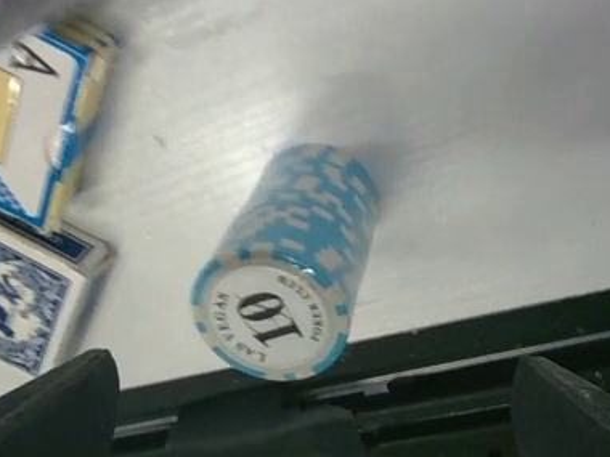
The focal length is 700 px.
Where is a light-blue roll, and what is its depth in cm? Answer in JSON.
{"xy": [286, 270], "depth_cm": 16.4}
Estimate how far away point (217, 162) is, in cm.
22.7
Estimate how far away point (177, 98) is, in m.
0.218
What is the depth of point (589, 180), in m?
0.208
